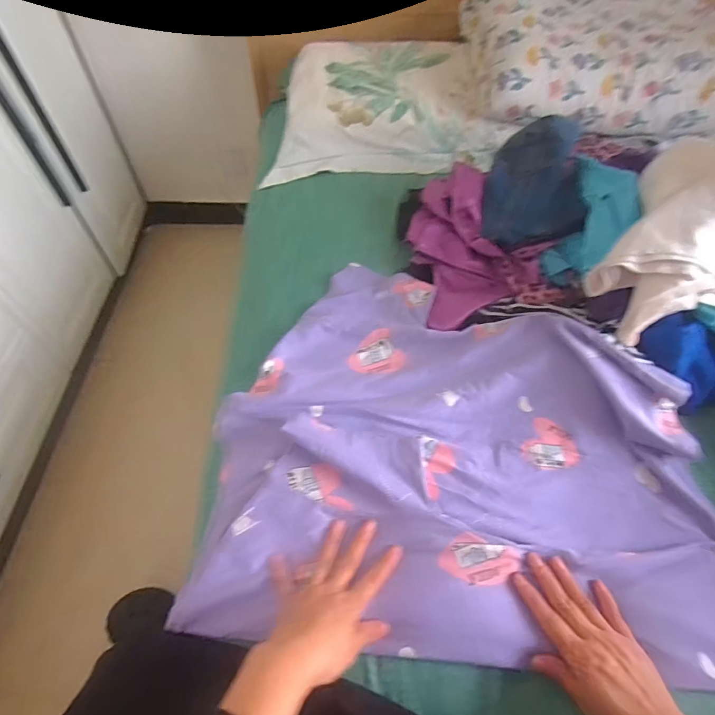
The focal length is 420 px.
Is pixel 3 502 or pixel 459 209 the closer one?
pixel 459 209

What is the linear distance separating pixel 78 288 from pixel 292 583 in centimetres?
110.5

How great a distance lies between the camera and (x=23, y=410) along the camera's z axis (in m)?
0.95

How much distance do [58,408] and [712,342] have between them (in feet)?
4.43

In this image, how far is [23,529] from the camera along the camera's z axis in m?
0.92

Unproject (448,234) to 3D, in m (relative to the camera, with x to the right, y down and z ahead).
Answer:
(0.151, -0.203, 0.686)

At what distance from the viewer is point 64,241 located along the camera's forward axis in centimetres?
110.6

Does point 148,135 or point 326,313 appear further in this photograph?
point 148,135

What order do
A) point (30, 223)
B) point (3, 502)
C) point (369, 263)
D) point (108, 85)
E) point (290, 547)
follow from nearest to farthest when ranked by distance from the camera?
point (290, 547) → point (369, 263) → point (3, 502) → point (30, 223) → point (108, 85)

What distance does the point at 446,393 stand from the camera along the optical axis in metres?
0.54

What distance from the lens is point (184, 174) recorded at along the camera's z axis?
1421 millimetres

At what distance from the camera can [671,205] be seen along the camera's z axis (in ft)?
1.66

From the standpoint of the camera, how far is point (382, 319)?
2.049ft

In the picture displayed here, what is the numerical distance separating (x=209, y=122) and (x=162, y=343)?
717 millimetres

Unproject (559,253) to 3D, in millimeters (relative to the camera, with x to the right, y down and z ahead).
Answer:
(316, -163, 650)

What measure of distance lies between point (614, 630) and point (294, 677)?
1.013 ft

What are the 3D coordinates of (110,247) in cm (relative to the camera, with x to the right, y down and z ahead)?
(-77.7, -34.4, 130.4)

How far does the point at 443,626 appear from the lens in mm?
425

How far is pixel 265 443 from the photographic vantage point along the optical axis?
529mm

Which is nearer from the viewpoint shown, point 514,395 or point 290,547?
point 290,547

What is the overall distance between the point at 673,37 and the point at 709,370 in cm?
68.6

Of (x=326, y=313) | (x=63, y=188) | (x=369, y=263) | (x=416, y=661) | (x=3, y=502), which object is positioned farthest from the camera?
(x=63, y=188)

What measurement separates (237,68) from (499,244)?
1.09 meters
